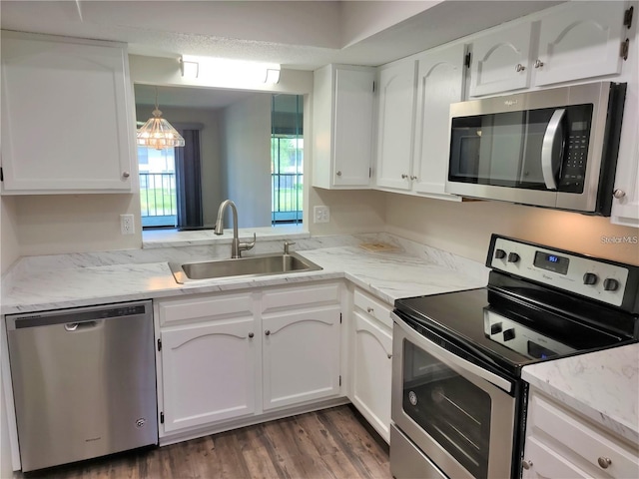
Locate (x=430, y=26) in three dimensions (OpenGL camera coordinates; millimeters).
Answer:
(462, 884, -1852)

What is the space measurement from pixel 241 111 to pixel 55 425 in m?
4.20

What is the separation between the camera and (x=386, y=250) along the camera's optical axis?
2.95 metres

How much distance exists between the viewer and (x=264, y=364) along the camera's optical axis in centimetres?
241

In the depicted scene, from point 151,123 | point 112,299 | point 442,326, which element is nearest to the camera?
point 442,326

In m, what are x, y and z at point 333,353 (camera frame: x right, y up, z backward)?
(0.08, -0.66, -2.57)

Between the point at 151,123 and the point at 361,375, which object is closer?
the point at 361,375

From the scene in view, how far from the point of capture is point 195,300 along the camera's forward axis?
2.20 m

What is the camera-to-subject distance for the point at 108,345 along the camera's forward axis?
2.06 meters

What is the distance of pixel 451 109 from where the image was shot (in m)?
1.94

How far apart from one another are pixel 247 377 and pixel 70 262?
45.5 inches

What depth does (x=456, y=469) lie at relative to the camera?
5.37 ft

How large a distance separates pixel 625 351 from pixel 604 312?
19 cm

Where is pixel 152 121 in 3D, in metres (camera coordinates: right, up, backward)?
(-1.47, 1.04, -3.93)

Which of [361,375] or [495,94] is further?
[361,375]

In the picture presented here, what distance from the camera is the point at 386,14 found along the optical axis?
190 cm

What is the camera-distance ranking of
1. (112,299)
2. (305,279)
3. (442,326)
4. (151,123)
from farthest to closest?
(151,123) → (305,279) → (112,299) → (442,326)

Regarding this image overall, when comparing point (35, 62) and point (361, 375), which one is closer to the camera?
point (35, 62)

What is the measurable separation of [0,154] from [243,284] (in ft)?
4.07

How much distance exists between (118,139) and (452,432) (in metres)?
2.01

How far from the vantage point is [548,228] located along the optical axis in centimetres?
195

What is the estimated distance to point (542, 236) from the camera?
6.49ft

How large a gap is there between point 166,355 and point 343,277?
100 centimetres
